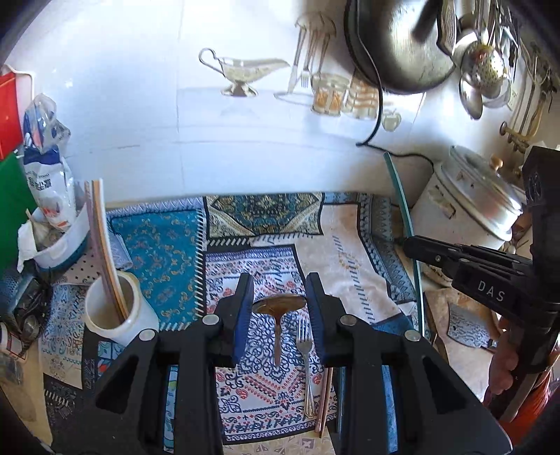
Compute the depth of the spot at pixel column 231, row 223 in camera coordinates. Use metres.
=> 0.442 metres
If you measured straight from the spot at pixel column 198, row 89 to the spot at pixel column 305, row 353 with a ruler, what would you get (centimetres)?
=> 43.0 centimetres
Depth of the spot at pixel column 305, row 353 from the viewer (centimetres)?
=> 28.0 centimetres
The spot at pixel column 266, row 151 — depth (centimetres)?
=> 36.5 centimetres
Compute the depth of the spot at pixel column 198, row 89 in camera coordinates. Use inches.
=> 10.4 inches
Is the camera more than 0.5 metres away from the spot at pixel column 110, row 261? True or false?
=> false
